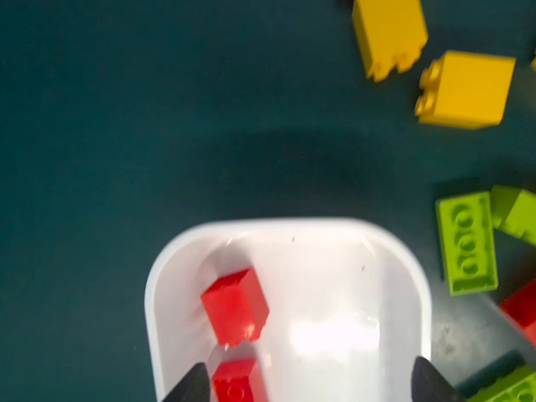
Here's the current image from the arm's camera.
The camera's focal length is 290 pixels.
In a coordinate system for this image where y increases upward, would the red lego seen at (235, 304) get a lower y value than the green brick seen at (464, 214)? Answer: Yes.
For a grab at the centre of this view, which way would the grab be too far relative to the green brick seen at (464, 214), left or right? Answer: Left.
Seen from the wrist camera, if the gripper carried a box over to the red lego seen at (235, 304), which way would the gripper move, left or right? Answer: Left.
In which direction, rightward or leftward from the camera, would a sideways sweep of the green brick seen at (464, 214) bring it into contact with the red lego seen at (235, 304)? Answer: Leftward.
